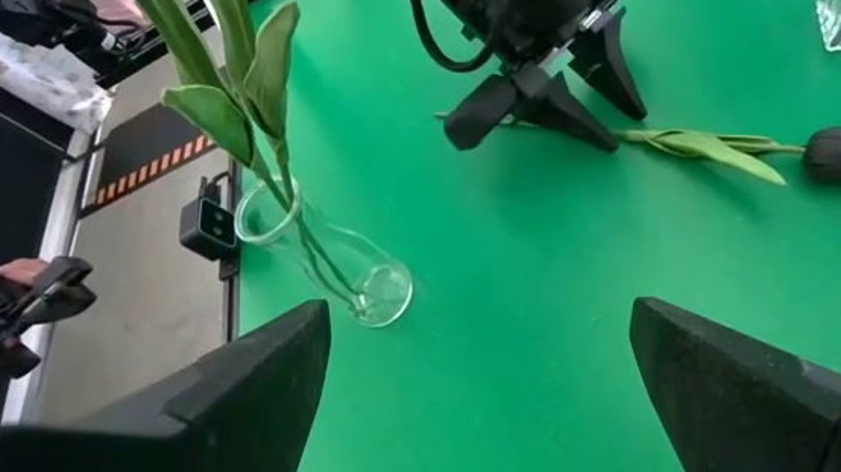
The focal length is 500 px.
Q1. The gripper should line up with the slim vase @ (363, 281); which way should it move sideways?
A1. Left

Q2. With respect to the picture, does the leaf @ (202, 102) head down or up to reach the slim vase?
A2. Down

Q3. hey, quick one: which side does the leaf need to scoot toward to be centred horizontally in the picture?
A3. Right

